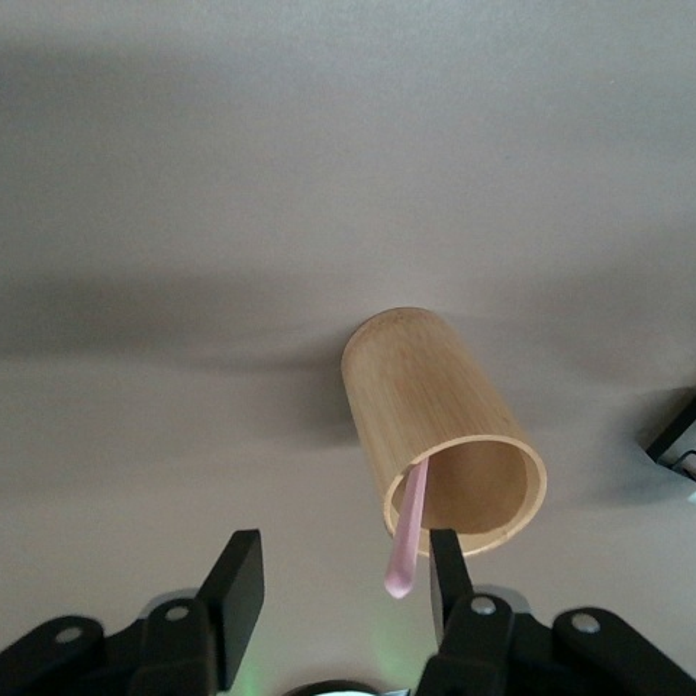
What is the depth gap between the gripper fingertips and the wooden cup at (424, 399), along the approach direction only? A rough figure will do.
About 4 inches, forward only.
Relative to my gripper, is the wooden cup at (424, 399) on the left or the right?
Right!
